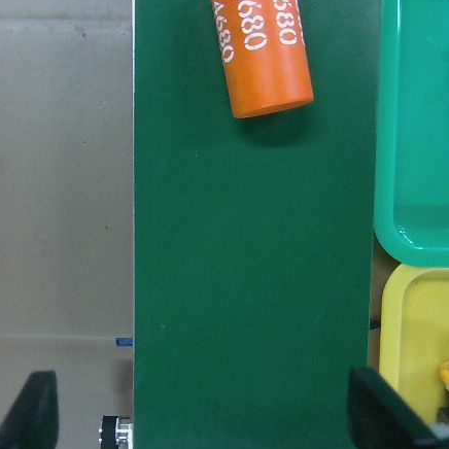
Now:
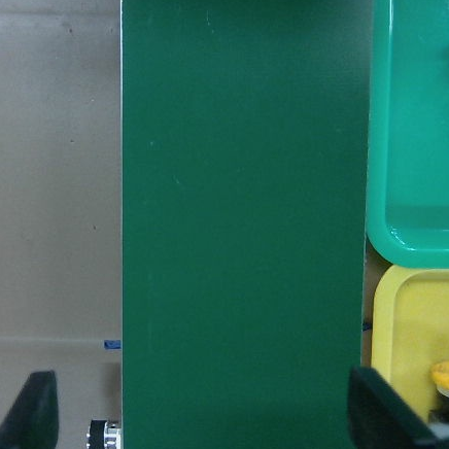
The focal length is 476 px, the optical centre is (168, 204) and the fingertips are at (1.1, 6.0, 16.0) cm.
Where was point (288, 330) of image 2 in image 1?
[296, 330]
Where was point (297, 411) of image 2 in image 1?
[304, 411]
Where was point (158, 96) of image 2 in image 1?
[169, 99]
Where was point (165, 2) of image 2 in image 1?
[176, 5]
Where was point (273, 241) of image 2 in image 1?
[282, 243]
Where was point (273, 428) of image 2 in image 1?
[280, 429]
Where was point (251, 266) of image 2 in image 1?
[260, 267]
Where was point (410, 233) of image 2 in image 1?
[418, 232]
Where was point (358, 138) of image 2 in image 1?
[367, 139]
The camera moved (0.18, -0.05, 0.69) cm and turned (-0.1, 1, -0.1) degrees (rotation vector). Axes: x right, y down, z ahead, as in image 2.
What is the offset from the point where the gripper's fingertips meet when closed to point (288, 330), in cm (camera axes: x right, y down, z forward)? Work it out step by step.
Same point in image 1: (296, 330)
Lens distortion: small
Corrected for the turn = (296, 330) rotated by (0.1, -1, 0.1) degrees = (287, 329)
Disparity in x = 287 - 288 = -1 px, too small to triangulate
Estimated depth ~ 29.4 cm
Right of the camera = (x - centre x) * depth / focal length = (288 - 168) * 29.4 / 476 = 7.4 cm
Down from the camera = (y - centre y) * depth / focal length = (330 - 204) * 29.4 / 476 = 7.8 cm
Offset = (right, down, depth) - fingertips = (7.4, 7.8, 29.4) - (1.1, 6.0, 16.0) = (6.3, 1.8, 13.4) cm
If I closed now, would that point be between the fingertips? no
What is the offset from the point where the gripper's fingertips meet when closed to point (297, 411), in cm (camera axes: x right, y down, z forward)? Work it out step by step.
Same point in image 1: (304, 411)
Lens distortion: small
Corrected for the turn = (304, 411) rotated by (0.1, -1, 0.1) degrees = (295, 409)
Disparity in x = 295 - 297 = -2 px, too small to triangulate
Estimated depth ~ 29.8 cm
Right of the camera = (x - centre x) * depth / focal length = (297 - 168) * 29.8 / 476 = 8.1 cm
Down from the camera = (y - centre y) * depth / focal length = (411 - 204) * 29.8 / 476 = 13.0 cm
Offset = (right, down, depth) - fingertips = (8.1, 13.0, 29.8) - (1.1, 6.0, 16.0) = (7.0, 7.0, 13.8) cm
If I closed now, would that point be between the fingertips? no
